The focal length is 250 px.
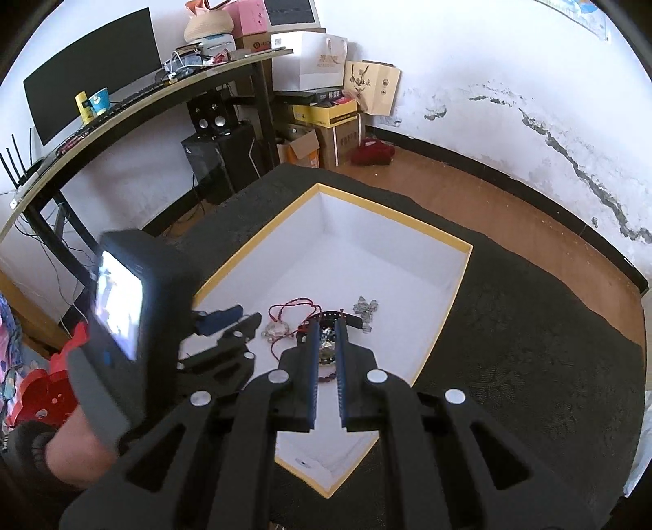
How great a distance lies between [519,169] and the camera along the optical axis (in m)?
1.06

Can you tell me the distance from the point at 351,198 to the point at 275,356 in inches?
9.45

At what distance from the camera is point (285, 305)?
0.35 metres

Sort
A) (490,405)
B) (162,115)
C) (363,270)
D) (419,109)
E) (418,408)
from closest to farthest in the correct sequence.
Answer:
1. (418,408)
2. (490,405)
3. (363,270)
4. (162,115)
5. (419,109)

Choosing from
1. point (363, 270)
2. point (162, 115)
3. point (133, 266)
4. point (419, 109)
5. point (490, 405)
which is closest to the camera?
point (133, 266)

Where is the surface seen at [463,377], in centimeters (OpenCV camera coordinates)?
(18.1, 14.7, 27.3)

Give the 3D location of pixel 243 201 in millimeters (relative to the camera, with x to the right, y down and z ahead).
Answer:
(-190, -148, 532)

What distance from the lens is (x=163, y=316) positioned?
88 millimetres

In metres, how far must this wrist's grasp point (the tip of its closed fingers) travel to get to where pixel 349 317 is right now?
0.20

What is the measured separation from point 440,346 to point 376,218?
198 millimetres

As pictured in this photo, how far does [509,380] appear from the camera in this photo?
0.26 m

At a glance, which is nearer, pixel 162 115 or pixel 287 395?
pixel 287 395

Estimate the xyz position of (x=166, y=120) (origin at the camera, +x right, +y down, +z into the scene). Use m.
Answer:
(-0.791, -0.715, 0.877)

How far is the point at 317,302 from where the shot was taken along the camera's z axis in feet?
1.18

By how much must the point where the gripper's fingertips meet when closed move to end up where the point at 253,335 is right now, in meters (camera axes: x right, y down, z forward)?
(-0.068, 0.026, 0.085)

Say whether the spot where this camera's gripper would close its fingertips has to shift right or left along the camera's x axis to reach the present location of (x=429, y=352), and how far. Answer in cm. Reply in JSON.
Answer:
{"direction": "right", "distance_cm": 9.1}

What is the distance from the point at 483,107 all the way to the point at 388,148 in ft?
2.13

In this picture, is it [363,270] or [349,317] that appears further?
[363,270]

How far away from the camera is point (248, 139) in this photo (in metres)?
0.96

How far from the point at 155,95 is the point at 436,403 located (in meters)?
0.80

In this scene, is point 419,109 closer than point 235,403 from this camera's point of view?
No

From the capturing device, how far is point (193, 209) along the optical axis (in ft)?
4.19

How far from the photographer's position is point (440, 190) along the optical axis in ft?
4.01

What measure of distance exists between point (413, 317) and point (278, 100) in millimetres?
1213

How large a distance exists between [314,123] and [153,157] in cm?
86.4

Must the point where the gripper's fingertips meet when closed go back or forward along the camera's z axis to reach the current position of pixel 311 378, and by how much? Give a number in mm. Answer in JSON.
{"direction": "back", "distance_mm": 50}

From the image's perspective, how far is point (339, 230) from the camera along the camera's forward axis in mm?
410
